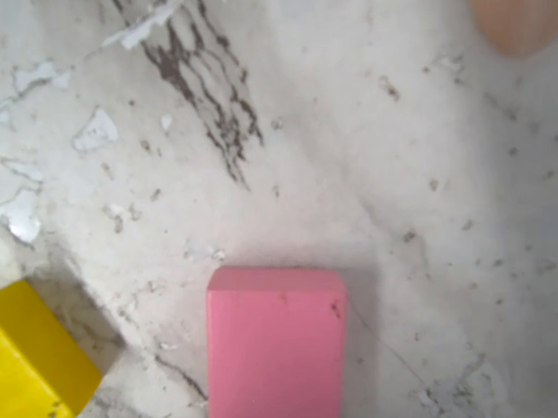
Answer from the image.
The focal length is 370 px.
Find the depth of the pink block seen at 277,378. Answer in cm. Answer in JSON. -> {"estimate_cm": 7.6}
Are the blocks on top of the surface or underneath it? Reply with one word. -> On
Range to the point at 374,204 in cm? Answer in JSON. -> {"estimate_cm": 8.8}
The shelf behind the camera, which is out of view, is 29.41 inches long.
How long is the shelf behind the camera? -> The shelf is 29.41 inches long.
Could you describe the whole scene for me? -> This is a close view of a pale, veined surface with dark streaks, small specks and some white patches. Two plain blocks of different bright colours rest near the bottom, both cut off by the edge of the picture. A blurry, skin-toned rounded shape pokes in at the top right corner.
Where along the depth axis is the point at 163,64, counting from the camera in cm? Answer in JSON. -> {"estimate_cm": 7.9}
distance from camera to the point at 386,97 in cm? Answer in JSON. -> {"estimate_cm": 8.4}
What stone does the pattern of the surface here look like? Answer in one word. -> Marble
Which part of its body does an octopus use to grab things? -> Its suckered arms
